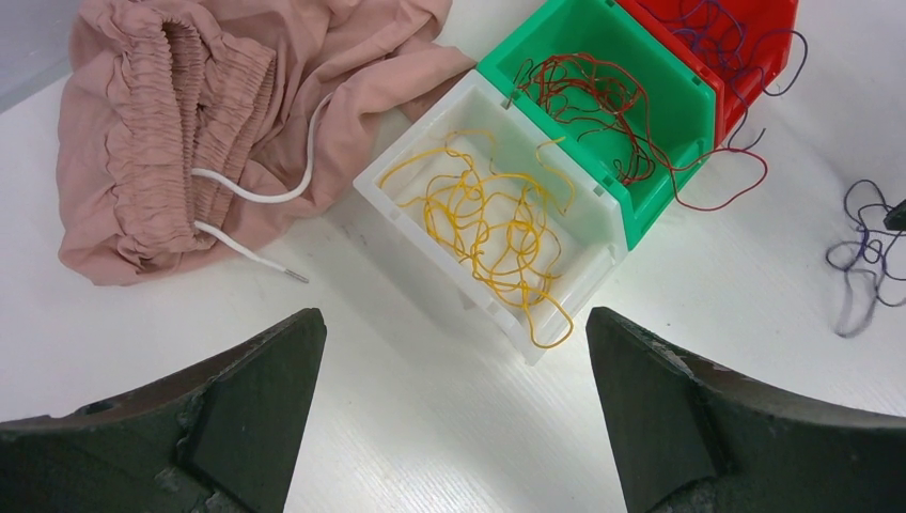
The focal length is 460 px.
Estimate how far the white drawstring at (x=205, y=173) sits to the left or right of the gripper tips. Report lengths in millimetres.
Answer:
170 millimetres left.
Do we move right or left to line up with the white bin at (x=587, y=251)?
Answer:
Right.
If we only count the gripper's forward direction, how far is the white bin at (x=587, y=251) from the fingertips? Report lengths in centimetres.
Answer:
Roughly 15.2 centimetres.
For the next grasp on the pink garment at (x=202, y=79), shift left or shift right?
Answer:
Left.
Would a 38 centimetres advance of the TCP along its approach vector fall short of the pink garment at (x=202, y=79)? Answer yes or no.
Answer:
No.
